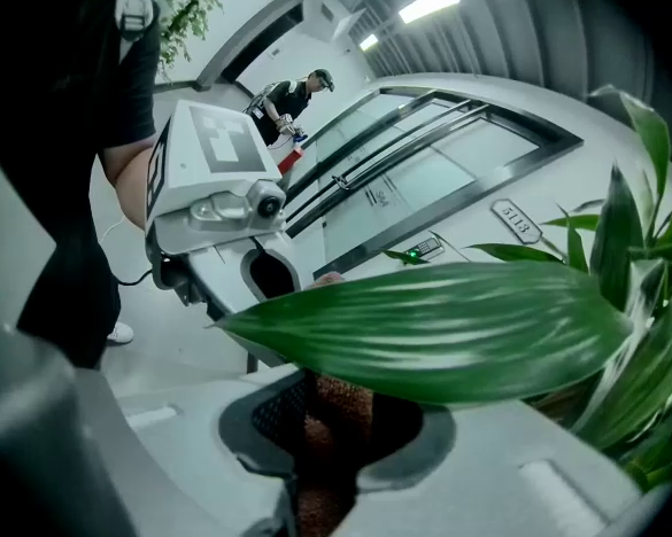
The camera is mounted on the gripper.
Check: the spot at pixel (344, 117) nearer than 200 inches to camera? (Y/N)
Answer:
Y
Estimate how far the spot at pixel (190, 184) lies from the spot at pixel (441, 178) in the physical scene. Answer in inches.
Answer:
Close to 46.9 inches.
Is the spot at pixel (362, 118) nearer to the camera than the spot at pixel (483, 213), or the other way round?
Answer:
The spot at pixel (483, 213) is the nearer one.
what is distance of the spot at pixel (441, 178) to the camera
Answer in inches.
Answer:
Roughly 35.0 inches from the viewpoint.
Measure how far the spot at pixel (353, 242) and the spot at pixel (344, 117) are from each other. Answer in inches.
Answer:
Approximately 129.1 inches.
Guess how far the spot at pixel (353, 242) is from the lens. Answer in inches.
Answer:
It's 44.5 inches away.
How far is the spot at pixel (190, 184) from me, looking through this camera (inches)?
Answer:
It's roughly 3.5 inches from the lens.
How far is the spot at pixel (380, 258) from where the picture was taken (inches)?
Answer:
It's about 34.7 inches away.
